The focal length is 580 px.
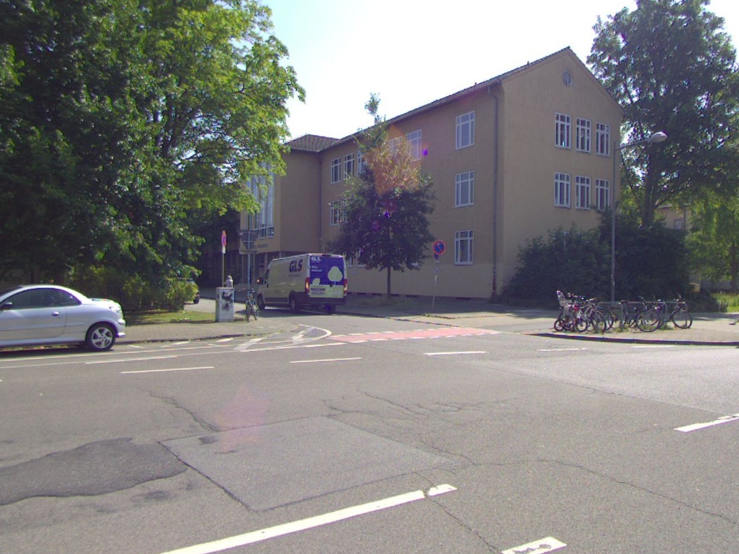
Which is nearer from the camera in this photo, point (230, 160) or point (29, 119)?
point (29, 119)

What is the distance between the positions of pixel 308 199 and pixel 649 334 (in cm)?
3953

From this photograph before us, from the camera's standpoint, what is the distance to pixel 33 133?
44.7 feet

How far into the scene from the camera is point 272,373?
8.40 metres

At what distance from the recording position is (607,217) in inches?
1245

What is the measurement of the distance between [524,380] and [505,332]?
332 inches

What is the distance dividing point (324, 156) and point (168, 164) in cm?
3289

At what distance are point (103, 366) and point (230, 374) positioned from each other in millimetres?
2365

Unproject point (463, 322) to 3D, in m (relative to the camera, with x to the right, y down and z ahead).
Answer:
(3.25, 1.51, 20.19)

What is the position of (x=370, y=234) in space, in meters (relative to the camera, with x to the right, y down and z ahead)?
(0.06, -2.09, 29.94)

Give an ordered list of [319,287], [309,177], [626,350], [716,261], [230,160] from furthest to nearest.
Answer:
[716,261]
[309,177]
[230,160]
[319,287]
[626,350]

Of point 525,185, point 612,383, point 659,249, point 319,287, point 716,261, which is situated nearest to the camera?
point 612,383

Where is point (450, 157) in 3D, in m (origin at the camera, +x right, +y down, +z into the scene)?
(5.24, -7.43, 37.80)

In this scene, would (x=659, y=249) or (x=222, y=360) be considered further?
(x=659, y=249)

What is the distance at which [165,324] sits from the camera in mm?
16199

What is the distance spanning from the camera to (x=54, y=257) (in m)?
17.7

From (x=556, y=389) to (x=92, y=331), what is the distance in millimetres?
9208

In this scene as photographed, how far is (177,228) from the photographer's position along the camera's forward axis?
17737mm

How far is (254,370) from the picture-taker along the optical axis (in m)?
8.86

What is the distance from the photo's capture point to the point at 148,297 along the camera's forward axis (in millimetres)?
21792

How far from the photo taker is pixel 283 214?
51204mm

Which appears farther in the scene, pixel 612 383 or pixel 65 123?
pixel 65 123

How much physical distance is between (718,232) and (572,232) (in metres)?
32.1
